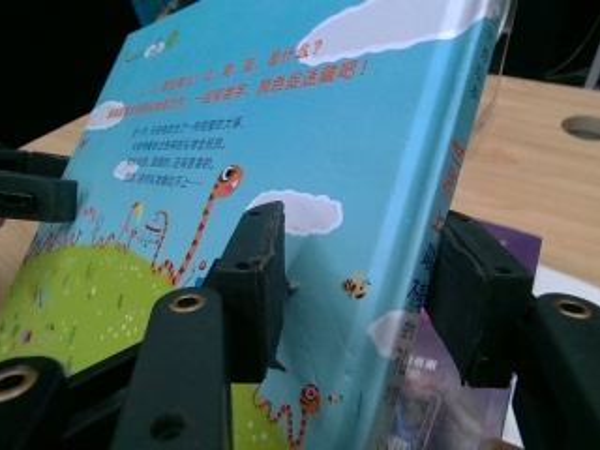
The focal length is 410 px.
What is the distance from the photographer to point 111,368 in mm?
67

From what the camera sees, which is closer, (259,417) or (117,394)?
(117,394)

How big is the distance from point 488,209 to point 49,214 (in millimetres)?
301

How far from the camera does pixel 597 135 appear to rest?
37.2cm

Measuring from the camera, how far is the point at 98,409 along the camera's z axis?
64 millimetres

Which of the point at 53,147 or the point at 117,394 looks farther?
the point at 53,147

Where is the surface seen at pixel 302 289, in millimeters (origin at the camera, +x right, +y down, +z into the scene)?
(1, 15, 95)

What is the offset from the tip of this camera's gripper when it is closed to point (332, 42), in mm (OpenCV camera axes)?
(-4, -64, 15)

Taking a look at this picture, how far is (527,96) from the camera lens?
0.443 meters

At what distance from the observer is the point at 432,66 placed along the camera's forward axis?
0.091 meters

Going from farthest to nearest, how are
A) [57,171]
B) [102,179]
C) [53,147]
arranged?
[53,147] → [57,171] → [102,179]

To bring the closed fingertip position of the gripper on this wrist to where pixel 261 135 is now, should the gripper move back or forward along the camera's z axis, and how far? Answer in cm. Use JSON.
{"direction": "forward", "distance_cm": 3.0}

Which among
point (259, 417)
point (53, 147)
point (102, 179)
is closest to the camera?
point (259, 417)

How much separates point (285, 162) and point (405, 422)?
120 millimetres

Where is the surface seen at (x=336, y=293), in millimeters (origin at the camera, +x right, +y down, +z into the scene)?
(8, 15, 88)

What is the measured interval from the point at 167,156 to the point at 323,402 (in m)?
0.145

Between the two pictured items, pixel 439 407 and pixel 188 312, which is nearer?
pixel 188 312

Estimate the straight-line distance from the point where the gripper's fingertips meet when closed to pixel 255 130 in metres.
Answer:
0.062

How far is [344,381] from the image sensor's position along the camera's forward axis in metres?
0.079

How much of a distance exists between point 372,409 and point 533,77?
1.843 meters

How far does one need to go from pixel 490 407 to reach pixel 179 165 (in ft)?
0.552

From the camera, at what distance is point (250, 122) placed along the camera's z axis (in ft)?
0.503

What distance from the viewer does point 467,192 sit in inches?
13.27

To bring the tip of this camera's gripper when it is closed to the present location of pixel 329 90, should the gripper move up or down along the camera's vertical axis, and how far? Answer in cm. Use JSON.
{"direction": "up", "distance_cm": 4.5}

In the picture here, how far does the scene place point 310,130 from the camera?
0.388 feet

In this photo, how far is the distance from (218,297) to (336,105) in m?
0.065

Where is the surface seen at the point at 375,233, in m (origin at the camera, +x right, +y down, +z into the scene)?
(0.016, 0.002, 0.086)
